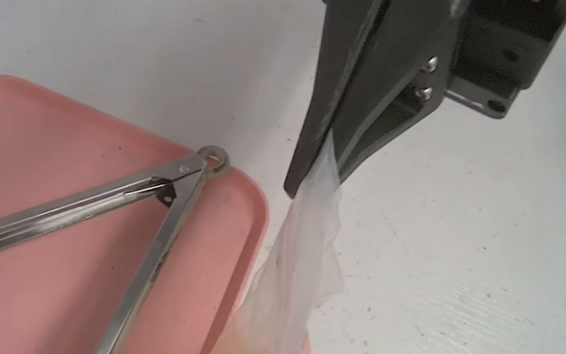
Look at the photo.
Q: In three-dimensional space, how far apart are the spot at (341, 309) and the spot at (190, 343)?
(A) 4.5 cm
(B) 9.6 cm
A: B
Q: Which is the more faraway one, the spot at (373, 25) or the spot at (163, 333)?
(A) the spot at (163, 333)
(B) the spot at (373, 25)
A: A
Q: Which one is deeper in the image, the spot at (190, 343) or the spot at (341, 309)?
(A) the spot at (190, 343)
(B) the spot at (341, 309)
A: B
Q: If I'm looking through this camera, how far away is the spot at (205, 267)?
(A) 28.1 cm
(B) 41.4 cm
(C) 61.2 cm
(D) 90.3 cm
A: A
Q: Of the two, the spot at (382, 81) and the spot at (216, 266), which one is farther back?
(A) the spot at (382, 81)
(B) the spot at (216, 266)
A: B
